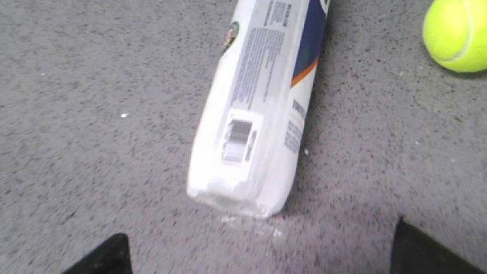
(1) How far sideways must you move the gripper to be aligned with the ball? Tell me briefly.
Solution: Close to 144 mm right.
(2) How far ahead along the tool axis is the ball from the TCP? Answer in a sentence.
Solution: The ball is 191 mm ahead.
